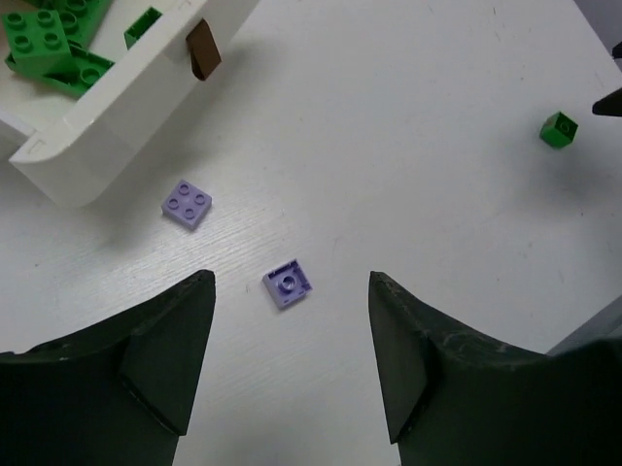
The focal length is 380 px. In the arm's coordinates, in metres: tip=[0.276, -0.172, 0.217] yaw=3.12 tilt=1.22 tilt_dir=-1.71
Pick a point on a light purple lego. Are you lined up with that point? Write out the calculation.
Light purple lego: at (187, 206)
Going straight down, the gripper lands at: (234, 325)
Offset right in the picture: about -0.049 m
Offset up in the picture: about 0.098 m
Picture right, in the arm's axes = (cos(yaw), sin(yaw)) = (cos(3.12), sin(3.12)) = (-1.000, 0.022)
Picture up, in the arm's axes = (-sin(yaw), cos(yaw)) = (-0.022, -1.000)
Move = offset right * picture right + offset up * picture up = -0.049 * (-1.000, 0.022) + 0.098 * (-0.022, -1.000) = (0.047, -0.099) m
Goal = tip + move = (0.276, -0.172) + (0.047, -0.099) = (0.323, -0.271) m
Length of the move = sqrt(0.047^2 + (-0.099)^2) = 0.110 m
Lined up (within 0.02 m)? 0.110 >= 0.02, so no
